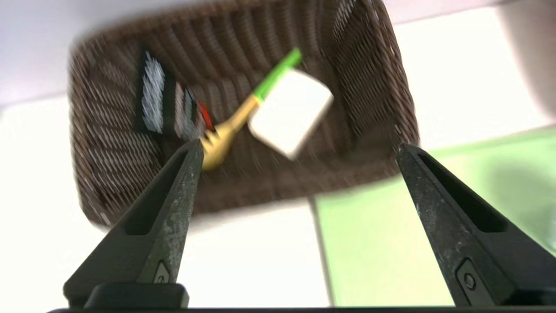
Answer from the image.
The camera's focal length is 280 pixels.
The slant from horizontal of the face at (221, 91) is 2°.
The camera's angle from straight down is 15°.
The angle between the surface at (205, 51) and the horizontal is 82°.
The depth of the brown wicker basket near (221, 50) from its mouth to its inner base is 10.1 cm.
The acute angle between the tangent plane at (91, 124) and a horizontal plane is 77°.
